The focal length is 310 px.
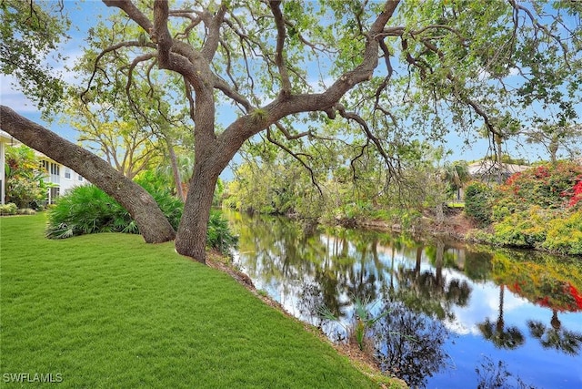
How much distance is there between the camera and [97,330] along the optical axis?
11.5 ft

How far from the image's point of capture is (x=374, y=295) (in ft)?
31.9

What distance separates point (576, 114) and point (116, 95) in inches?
396

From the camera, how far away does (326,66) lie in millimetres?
7566

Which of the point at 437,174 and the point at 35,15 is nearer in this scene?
the point at 35,15

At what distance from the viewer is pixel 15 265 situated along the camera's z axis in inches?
208

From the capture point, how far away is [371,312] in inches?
323

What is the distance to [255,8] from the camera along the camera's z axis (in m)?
6.70

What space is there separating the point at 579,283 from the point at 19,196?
26.0 m

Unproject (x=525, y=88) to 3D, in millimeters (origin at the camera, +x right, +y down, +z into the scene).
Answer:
(3154, -1421, 4121)

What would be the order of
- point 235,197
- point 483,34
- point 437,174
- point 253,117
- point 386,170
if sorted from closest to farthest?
point 483,34, point 253,117, point 386,170, point 437,174, point 235,197

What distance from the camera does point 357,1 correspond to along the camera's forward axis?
16.7 ft

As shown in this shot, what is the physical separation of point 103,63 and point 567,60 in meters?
9.71

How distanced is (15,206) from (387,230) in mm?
23903

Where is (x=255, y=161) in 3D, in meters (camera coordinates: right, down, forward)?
(-1.09, -0.99, 9.27)

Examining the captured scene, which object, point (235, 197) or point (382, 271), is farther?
point (235, 197)

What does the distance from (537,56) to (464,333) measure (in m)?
6.19

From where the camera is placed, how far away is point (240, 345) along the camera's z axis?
360 centimetres

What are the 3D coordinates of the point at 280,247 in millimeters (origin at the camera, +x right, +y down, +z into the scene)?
(-590, 2974, 17250)

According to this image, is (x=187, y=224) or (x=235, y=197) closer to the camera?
(x=187, y=224)

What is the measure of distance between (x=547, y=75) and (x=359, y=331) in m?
5.13

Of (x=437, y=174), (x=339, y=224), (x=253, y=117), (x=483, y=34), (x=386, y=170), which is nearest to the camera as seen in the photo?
(x=483, y=34)

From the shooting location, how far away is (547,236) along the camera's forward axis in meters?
15.3
